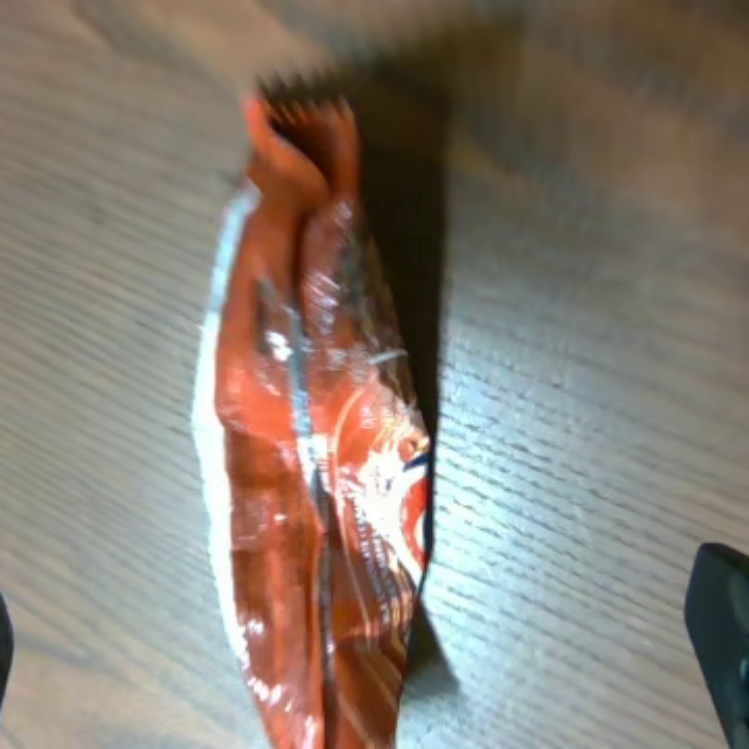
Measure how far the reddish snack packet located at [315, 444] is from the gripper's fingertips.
4 cm
